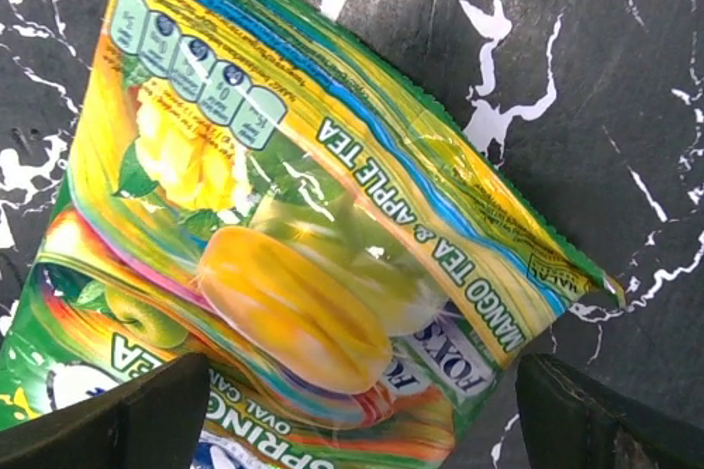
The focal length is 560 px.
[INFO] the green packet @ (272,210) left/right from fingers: Left 2 cm
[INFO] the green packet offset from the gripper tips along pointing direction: 1 cm
